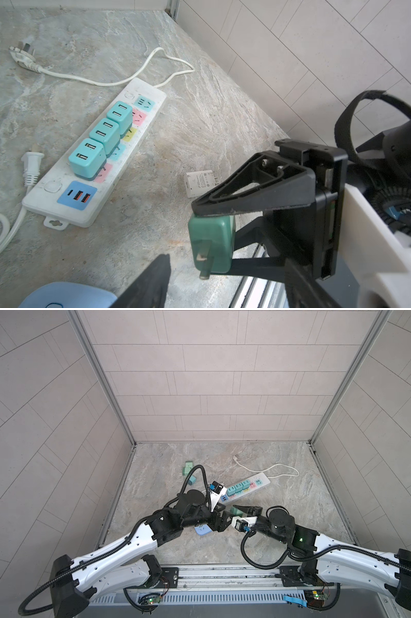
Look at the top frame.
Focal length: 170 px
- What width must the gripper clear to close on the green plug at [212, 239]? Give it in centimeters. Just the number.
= 3.0
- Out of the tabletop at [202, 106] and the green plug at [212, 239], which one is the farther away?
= tabletop
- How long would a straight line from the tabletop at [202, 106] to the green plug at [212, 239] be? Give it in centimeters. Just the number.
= 42.3
